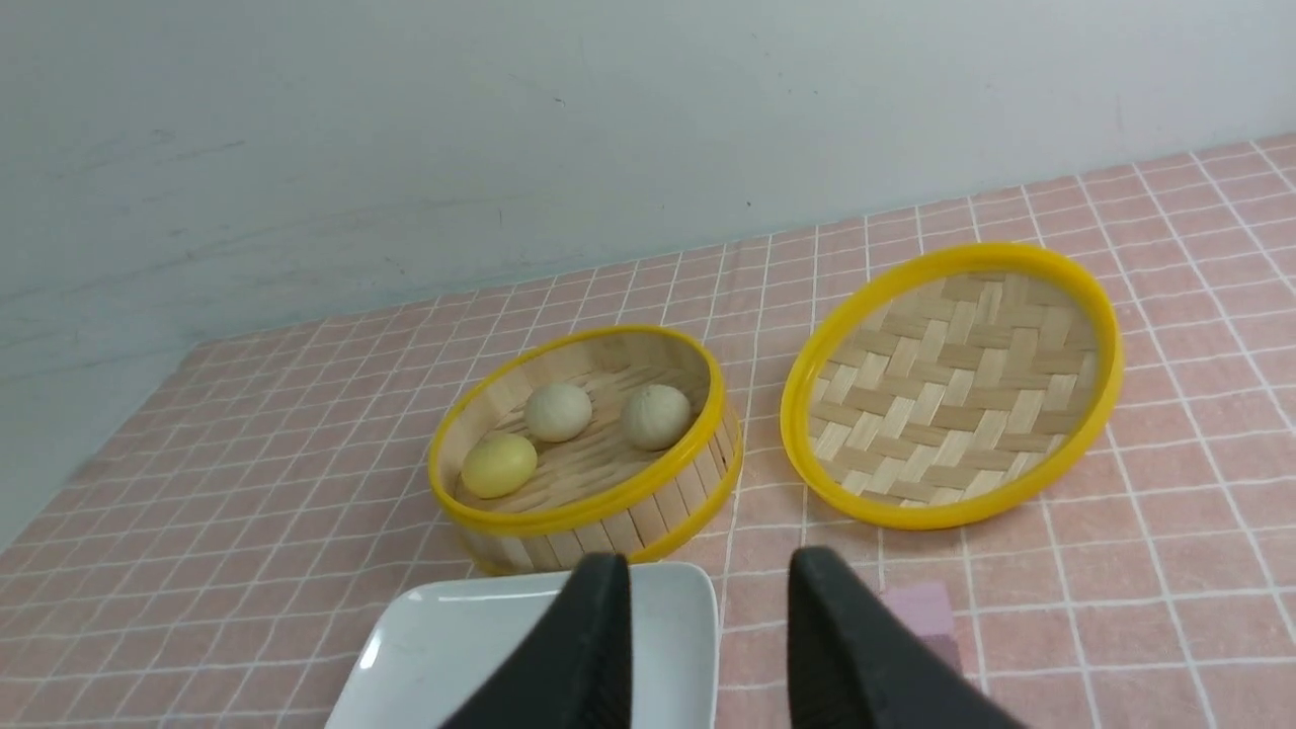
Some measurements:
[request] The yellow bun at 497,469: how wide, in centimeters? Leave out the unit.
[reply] 5.5
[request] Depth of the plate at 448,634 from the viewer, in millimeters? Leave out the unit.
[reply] 616
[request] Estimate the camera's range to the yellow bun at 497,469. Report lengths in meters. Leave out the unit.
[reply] 0.663
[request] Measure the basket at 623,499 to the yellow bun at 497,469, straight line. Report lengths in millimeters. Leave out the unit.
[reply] 123
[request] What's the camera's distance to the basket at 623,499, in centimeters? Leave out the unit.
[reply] 58.6
